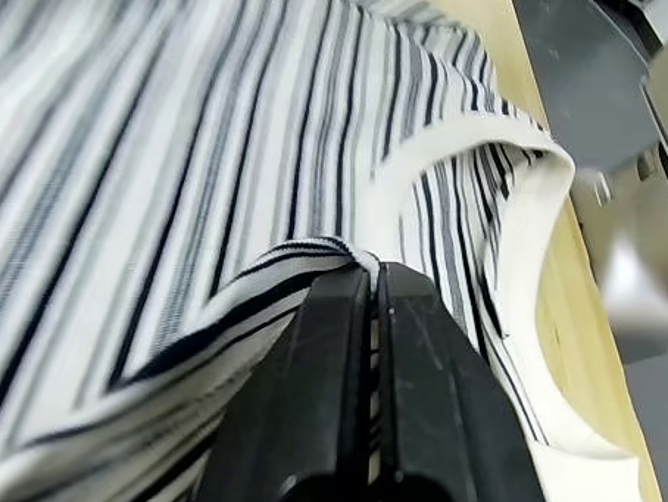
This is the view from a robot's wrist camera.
1. Of the two, the point at (281,177) and the point at (74,457), which is closest to the camera? Answer in a sentence.
Depth-wise, of the point at (281,177) and the point at (74,457), the nearer is the point at (74,457).
2. Distance of the point at (481,139) from the lens? Answer in a sentence.
The estimated depth of the point at (481,139) from the camera is 18.8 centimeters.
3. What is the distance between the camera and the point at (56,5)? Answer in a sentence.
The camera is separated from the point at (56,5) by 14.7 centimeters.
